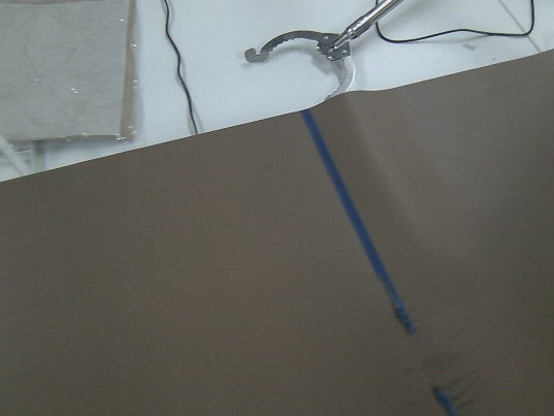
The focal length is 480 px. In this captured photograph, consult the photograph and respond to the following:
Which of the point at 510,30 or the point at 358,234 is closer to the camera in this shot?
the point at 358,234

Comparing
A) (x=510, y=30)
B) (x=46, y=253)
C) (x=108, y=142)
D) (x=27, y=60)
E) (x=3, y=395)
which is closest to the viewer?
(x=3, y=395)

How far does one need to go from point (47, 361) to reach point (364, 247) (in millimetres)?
285

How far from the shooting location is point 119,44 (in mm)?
690

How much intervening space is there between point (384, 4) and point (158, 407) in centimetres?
60.8

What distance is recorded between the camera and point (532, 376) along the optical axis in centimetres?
38.3

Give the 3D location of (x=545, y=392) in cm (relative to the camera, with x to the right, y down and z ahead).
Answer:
(21.8, 15.0, 37.7)

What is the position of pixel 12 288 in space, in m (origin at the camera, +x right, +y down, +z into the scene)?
(-0.229, 0.070, 0.423)

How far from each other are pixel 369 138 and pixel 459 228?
12.9 cm

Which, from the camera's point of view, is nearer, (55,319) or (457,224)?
(55,319)

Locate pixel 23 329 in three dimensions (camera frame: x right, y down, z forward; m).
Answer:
(-0.212, 0.102, 0.406)

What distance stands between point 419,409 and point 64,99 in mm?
560

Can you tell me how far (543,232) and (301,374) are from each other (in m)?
0.265

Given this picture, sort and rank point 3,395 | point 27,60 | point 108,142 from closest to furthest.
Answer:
point 3,395 → point 108,142 → point 27,60

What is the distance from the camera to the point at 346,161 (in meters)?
0.484

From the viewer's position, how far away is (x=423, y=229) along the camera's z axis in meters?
0.448

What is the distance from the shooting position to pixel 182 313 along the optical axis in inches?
16.19

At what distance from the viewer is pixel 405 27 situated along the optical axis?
28.56 inches

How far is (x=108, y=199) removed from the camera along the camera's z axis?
0.465 meters

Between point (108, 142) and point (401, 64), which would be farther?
point (401, 64)

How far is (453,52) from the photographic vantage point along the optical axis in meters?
0.701

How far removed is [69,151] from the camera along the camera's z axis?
1.994 feet

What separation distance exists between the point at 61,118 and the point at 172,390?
15.89 inches
